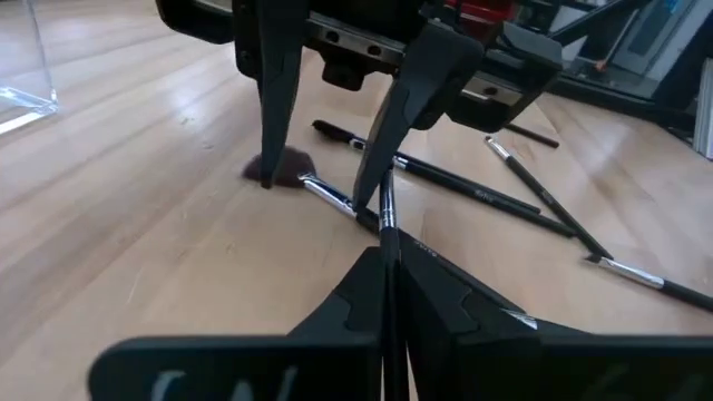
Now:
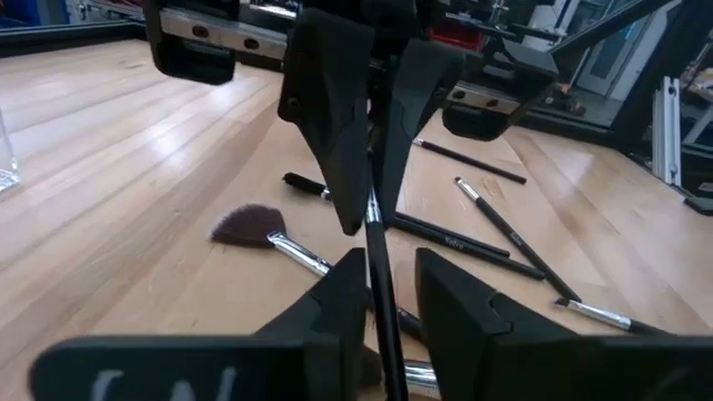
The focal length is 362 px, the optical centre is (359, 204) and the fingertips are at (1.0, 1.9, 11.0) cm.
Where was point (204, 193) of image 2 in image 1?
[234, 133]
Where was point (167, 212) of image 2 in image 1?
[199, 147]
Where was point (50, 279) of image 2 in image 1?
[88, 200]
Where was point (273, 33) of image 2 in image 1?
out of view
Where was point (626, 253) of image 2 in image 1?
[662, 220]
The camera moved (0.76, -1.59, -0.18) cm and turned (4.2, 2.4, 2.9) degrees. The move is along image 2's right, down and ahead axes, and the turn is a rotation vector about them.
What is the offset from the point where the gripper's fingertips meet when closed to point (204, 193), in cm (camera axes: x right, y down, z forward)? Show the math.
In image 1: (234, 133)
Lens distortion: small
Corrected for the turn = (234, 133) rotated by (-4.2, -2.4, -2.9) degrees = (215, 166)
Shift in y = 166 − 193 = -27 px
Pixels from centre = 166 − 204 = -38 px
Depth = (focal length × move down − pixels from centre × move ahead) / shift = (362 × (-1.59) − (-38) × (-0.18)) / (-27) = (-575.58 − 6.84) / (-27) = -582.42 / (-27) = 21.6 cm
Right of the camera = (x − centre x) × depth / focal length = (204 − 359) × 21.6 / 362 = -9.2 cm
Down from the camera = (y − centre y) × depth / focal length = (193 − 204) × 21.6 / 362 = -0.7 cm
From the fingertips = (right, down, depth) − fingertips = (-9.2, -0.7, 21.6) − (1.0, 1.9, 11.0) = (-10.2, -2.6, 10.6) cm
Between the fingers? no
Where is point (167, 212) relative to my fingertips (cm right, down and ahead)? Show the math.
In image 1: (199, 147)
Lens distortion: small
Corrected for the turn = (199, 147) rotated by (-4.2, -2.4, -2.9) degrees = (180, 182)
Shift in y = 182 − 212 = -30 px
Pixels from centre = 182 − 204 = -22 px
Depth = (focal length × move down − pixels from centre × move ahead) / shift = (362 × (-1.59) − (-22) × (-0.18)) / (-30) = (-575.58 − 3.96) / (-30) = -579.54 / (-30) = 19.3 cm
Right of the camera = (x − centre x) × depth / focal length = (167 − 359) × 19.3 / 362 = -10.2 cm
Down from the camera = (y − centre y) × depth / focal length = (212 − 204) × 19.3 / 362 = 0.4 cm
From the fingertips = (right, down, depth) − fingertips = (-10.2, 0.4, 19.3) − (1.0, 1.9, 11.0) = (-11.2, -1.5, 8.3) cm
Between the fingers? no
